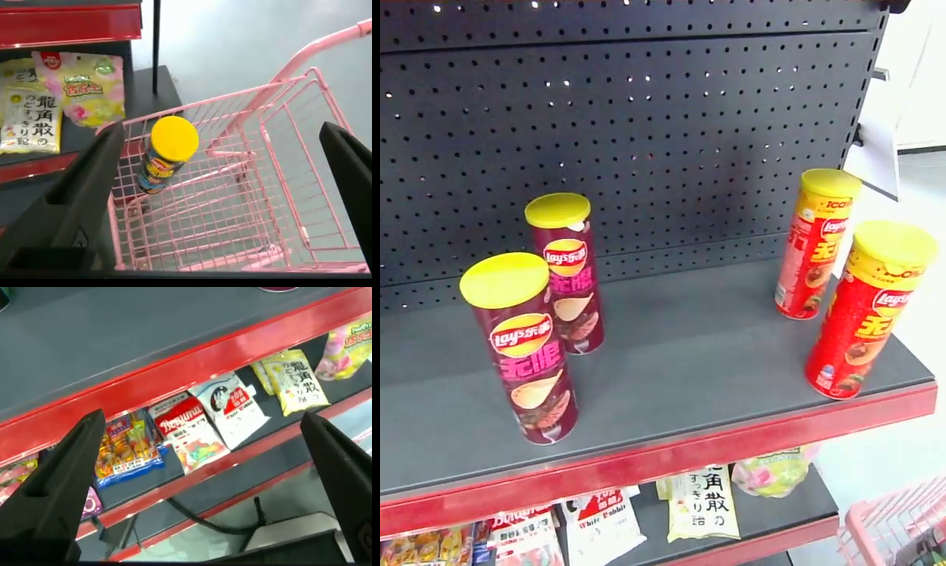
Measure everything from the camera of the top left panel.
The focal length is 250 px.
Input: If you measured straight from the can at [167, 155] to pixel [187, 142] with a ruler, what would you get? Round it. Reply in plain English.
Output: Estimated: 3 centimetres.
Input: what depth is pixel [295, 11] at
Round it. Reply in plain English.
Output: It's about 171 centimetres away.
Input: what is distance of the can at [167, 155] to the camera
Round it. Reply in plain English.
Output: 34 centimetres, roughly.
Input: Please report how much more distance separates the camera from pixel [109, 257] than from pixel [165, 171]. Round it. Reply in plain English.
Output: Looks like 59 centimetres.
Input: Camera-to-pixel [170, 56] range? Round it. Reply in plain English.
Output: About 145 centimetres from the camera.
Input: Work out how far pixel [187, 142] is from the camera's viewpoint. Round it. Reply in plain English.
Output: Roughly 35 centimetres.
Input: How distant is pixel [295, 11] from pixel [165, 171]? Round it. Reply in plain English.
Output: They're about 180 centimetres apart.
